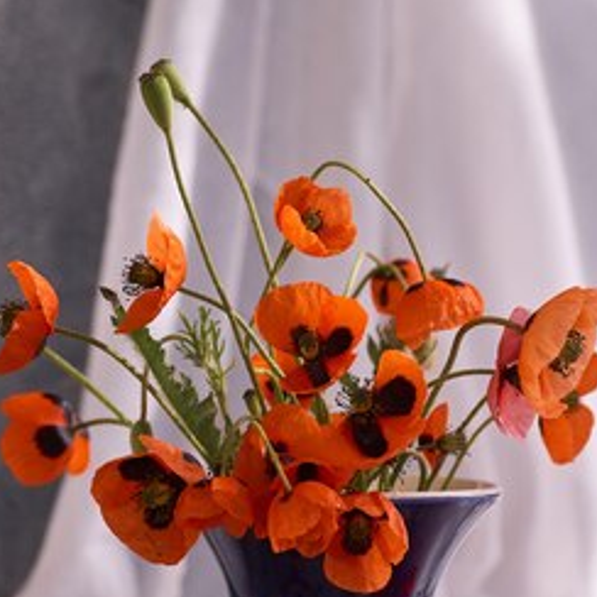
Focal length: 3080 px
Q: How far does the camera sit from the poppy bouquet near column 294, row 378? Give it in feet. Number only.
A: 4
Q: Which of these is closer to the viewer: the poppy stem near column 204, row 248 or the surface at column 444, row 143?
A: poppy stem near column 204, row 248
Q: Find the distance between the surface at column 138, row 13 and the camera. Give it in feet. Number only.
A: 6
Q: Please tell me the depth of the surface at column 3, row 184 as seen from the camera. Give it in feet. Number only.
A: 6
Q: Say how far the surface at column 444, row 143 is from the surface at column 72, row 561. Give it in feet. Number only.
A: 1
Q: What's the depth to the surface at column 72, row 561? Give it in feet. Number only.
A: 5
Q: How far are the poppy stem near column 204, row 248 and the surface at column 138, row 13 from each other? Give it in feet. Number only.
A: 2
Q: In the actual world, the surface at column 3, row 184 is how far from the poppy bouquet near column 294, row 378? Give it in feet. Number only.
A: 2
